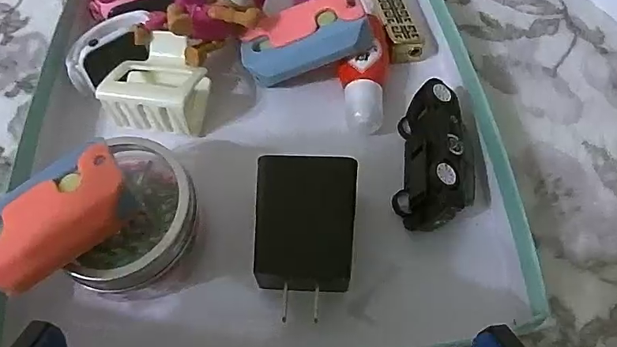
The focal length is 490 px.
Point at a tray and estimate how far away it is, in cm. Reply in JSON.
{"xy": [424, 291], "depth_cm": 20.0}
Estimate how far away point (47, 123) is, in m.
0.255
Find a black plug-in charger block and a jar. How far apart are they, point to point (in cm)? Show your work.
Black plug-in charger block: at (306, 198), depth ≈ 19.6 cm
Jar: at (135, 262), depth ≈ 18.8 cm
Offset across the image ≈ 7.3 cm
Depth offset = 19.6 - 18.8 = 0.8 cm
Total distance = √(offset across the image² + depth offset²) = √(7.3² + 0.8²) = 7.3 cm
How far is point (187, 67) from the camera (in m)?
0.248
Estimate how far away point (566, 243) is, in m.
0.204
